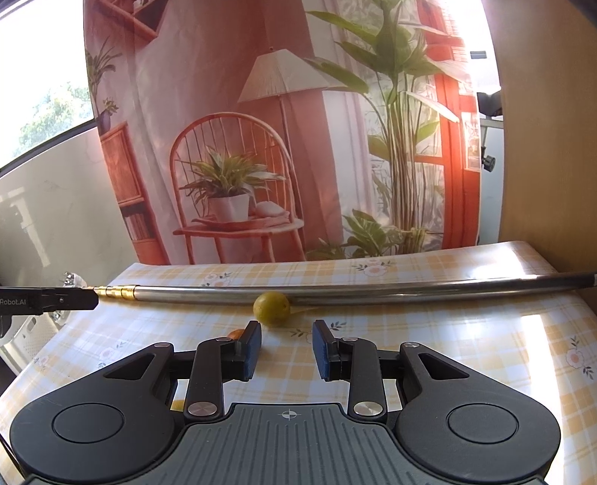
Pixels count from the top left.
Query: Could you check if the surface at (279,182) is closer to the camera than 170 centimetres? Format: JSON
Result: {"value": true}
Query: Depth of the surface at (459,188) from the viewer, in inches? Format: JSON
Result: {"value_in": 27.2}
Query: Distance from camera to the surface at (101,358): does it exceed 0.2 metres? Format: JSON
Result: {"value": true}
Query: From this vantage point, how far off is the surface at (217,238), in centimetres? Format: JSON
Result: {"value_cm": 96.6}
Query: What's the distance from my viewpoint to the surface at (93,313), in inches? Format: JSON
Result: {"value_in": 18.7}
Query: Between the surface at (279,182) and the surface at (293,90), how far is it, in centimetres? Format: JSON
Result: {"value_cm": 27.4}
